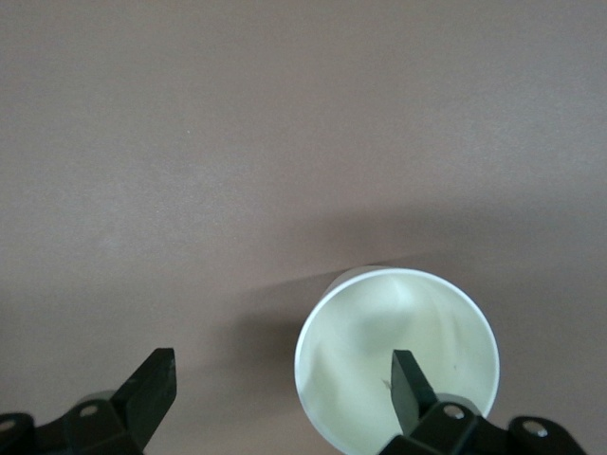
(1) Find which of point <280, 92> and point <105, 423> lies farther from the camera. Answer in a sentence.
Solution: As for point <280, 92> and point <105, 423>, the farther away is point <280, 92>.
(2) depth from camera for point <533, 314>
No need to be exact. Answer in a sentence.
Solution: Relative to the camera, point <533, 314> sits at a depth of 22 cm.
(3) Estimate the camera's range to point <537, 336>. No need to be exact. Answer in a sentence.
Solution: The depth at point <537, 336> is 22 cm.
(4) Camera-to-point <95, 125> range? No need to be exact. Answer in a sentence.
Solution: The z-distance from the camera to point <95, 125> is 22 cm.
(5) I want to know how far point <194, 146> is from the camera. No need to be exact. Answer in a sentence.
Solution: The distance from the camera to point <194, 146> is 22 cm.
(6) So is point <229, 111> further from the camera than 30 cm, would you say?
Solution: nope
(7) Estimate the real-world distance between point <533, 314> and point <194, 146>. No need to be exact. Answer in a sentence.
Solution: The estimated distance from point <194, 146> to point <533, 314> is 23 cm.
